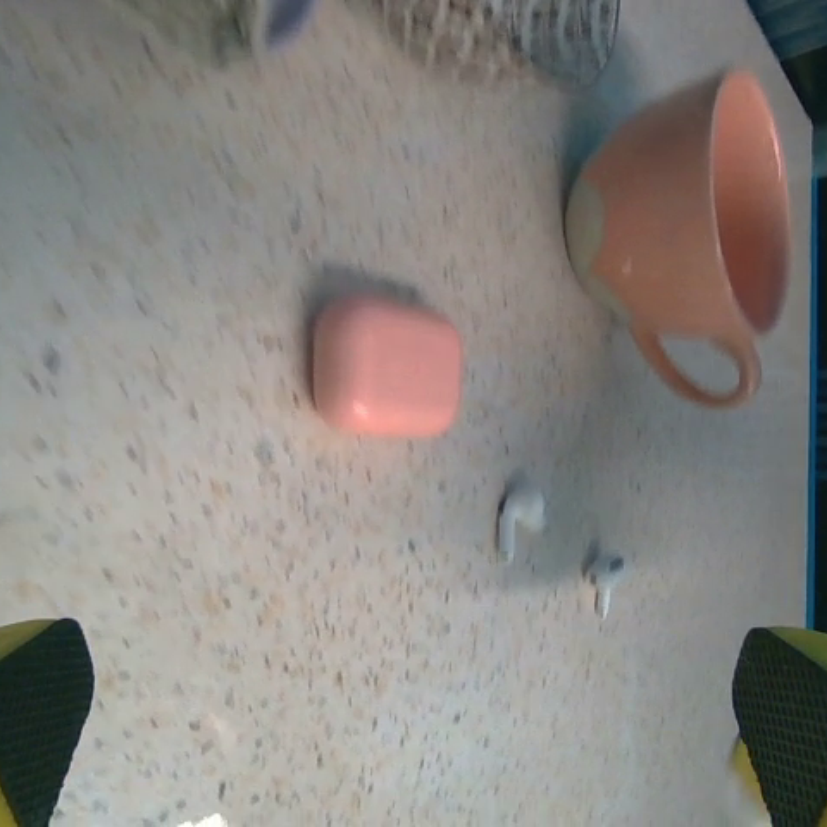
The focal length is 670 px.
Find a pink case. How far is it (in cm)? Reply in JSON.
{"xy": [386, 369], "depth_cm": 20.8}
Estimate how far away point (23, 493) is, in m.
0.151
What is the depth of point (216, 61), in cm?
16.3
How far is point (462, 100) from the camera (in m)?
0.271
